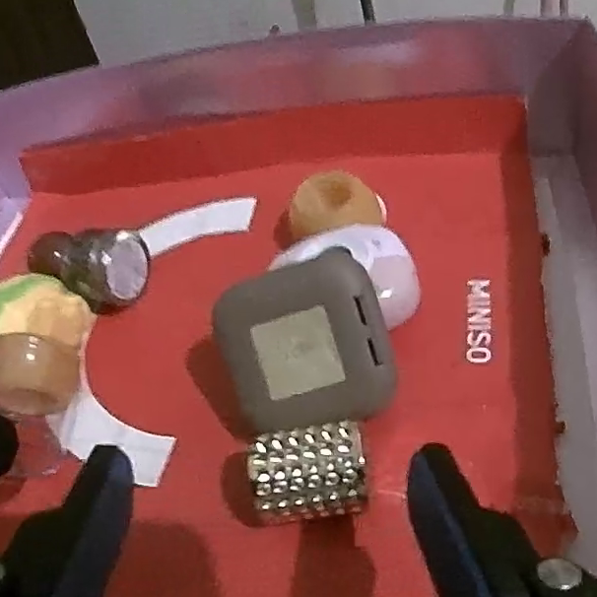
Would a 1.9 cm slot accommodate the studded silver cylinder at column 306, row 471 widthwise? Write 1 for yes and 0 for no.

0

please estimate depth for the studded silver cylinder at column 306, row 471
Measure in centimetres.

15.0

